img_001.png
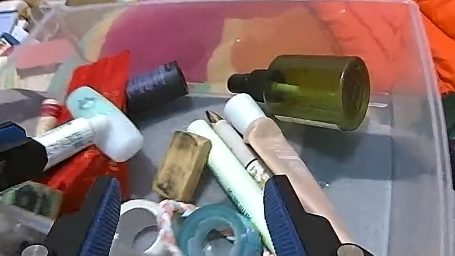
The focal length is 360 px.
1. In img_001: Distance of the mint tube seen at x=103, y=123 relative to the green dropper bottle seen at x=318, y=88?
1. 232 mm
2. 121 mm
2
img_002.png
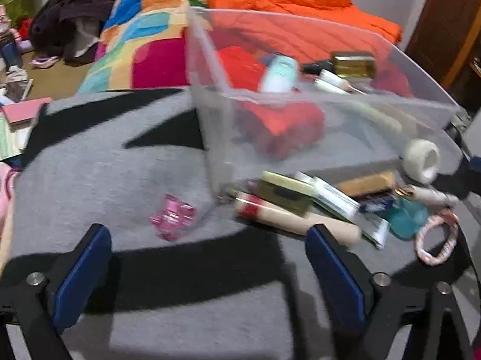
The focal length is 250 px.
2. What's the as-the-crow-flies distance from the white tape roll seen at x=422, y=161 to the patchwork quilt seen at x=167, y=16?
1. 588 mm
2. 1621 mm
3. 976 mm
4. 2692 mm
1
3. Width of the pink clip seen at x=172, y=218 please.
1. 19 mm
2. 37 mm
1
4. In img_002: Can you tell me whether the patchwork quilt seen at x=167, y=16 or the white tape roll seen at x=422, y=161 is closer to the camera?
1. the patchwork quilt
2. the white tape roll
2
